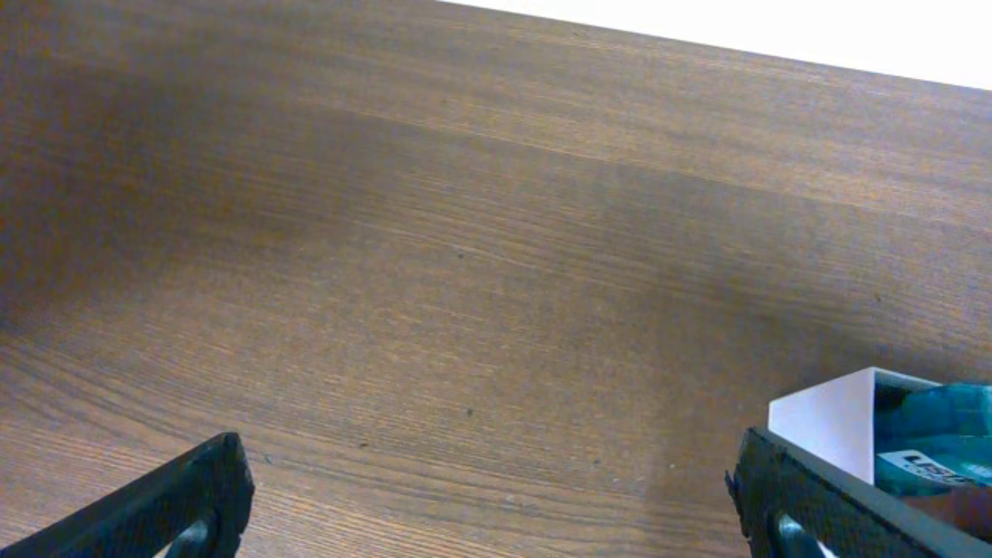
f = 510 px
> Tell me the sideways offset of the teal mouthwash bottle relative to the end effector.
right 184 millimeters
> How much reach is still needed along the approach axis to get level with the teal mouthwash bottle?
89 millimeters
